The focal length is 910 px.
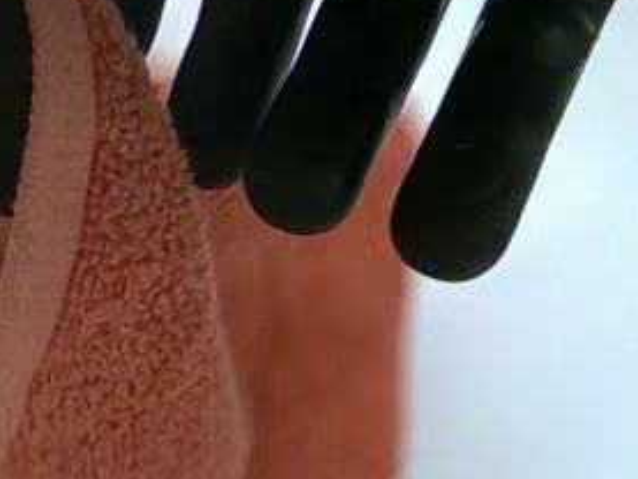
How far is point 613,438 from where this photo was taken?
0.392 meters

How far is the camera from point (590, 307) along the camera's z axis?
416 millimetres

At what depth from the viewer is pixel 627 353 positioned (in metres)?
0.416

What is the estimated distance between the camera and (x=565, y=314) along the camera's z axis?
407mm

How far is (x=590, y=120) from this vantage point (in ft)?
1.634

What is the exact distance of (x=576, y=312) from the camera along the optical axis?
410 mm

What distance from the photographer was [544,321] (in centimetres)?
39.9

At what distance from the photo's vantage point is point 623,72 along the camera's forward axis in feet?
1.813

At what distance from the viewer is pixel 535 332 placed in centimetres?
39.4
